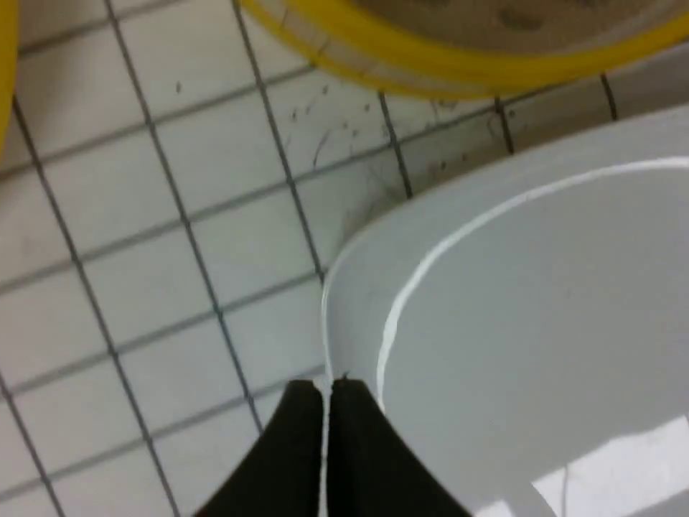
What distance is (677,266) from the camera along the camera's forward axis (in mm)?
303

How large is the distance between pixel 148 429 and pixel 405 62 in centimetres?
18.6

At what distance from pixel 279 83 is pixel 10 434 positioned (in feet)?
0.614

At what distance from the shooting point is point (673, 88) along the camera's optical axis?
0.972 feet

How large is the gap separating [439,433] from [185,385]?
0.116 m

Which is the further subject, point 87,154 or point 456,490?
point 456,490

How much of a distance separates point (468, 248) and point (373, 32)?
0.112m

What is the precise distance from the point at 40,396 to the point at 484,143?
0.219m

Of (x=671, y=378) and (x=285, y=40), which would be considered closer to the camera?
(x=285, y=40)

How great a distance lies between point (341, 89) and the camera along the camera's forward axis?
0.894ft

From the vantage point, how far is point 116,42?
0.837 feet

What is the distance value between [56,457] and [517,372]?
0.207 metres

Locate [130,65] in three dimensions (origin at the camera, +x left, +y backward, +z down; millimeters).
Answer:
(86, -257, -77)

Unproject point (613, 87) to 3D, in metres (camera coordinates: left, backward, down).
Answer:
(-0.117, -0.292, -0.075)

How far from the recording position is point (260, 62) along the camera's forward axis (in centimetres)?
26.5

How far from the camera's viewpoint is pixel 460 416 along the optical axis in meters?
0.296

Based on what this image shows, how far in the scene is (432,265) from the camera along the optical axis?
28.1 centimetres

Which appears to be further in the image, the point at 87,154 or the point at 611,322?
the point at 611,322

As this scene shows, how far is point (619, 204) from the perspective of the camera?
0.961ft

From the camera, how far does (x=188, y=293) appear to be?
274 millimetres

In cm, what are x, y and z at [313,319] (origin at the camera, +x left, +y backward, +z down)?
(1.3, -28.4, 2.7)
